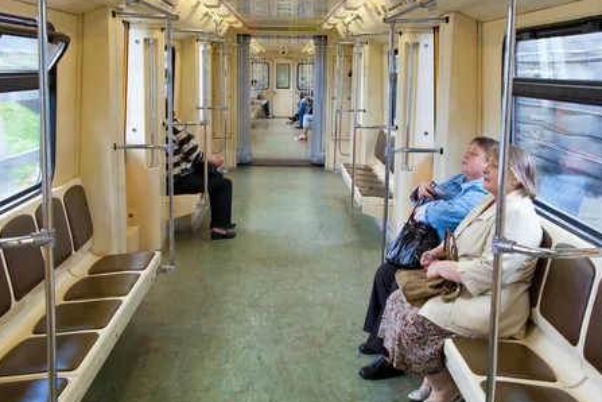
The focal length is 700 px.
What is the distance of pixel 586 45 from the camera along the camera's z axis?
12.0ft

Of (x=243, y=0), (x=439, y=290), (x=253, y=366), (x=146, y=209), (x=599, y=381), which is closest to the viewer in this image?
(x=599, y=381)

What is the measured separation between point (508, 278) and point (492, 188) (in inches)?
17.5

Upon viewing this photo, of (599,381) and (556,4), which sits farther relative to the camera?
(556,4)

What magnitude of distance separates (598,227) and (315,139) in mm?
10134

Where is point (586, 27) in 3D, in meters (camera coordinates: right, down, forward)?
(1.47, -0.89, 3.59)

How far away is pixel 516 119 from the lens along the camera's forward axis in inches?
186

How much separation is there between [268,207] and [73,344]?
19.8ft

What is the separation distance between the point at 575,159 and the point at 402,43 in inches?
111

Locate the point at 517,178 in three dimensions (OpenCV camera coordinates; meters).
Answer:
(1.03, -0.11, 3.32)

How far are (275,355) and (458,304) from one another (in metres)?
1.48

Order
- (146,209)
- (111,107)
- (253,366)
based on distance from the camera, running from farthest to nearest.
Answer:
(146,209)
(111,107)
(253,366)

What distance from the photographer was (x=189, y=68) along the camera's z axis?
10252 millimetres

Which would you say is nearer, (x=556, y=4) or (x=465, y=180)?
(x=556, y=4)

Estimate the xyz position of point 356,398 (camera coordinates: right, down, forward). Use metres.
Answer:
(0.31, 1.11, 3.94)

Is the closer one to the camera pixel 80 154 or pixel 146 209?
pixel 80 154

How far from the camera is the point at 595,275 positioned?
3079 mm

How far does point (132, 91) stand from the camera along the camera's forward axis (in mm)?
6426

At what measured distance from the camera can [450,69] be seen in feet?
17.0

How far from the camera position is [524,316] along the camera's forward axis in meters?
3.57

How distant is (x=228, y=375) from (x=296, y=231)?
12.7 feet

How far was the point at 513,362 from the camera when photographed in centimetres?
331

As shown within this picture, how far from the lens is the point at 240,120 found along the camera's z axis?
520 inches
